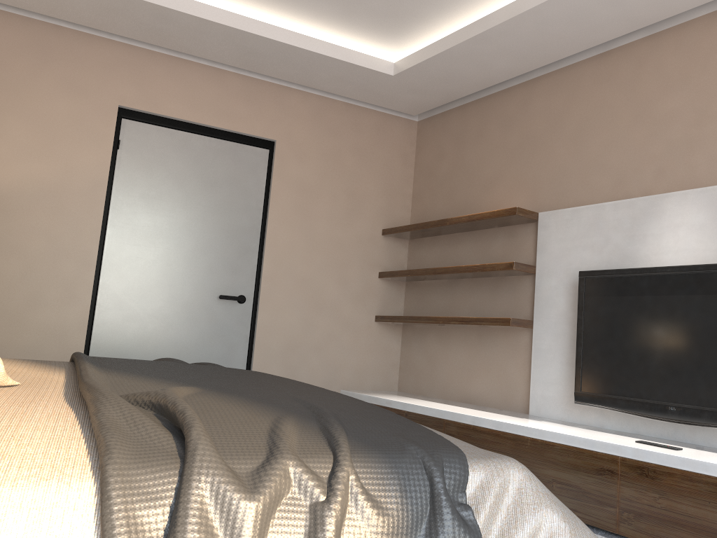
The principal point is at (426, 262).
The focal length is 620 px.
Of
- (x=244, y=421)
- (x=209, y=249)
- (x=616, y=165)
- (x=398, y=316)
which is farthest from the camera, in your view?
(x=398, y=316)

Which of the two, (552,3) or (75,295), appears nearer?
(552,3)

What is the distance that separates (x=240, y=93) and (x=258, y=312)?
1.51 metres

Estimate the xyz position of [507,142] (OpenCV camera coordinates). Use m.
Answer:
(0.54, -0.80, 4.08)

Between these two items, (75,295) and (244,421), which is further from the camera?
(75,295)

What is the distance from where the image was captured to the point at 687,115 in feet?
10.2

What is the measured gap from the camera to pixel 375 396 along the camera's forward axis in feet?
13.3

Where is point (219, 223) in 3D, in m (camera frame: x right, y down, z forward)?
(-1.39, -0.27, 4.14)

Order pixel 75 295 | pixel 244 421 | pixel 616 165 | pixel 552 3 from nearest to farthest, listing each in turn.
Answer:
pixel 244 421 < pixel 552 3 < pixel 616 165 < pixel 75 295

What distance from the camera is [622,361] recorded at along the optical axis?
2999mm

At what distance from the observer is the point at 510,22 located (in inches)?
131

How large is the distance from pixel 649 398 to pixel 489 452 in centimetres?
196

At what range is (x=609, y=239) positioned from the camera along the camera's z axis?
131 inches

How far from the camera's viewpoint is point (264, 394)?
1.29m

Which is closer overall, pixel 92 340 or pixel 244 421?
pixel 244 421

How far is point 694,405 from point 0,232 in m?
3.76

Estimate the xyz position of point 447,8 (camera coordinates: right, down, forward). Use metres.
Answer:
(0.12, -1.47, 3.56)

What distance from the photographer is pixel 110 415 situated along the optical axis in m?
0.90

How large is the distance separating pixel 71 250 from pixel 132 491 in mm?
3401

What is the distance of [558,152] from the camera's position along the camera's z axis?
373cm

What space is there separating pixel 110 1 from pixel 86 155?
92 centimetres

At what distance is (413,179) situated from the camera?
4838 mm

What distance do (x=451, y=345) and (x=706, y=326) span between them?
1.88 metres
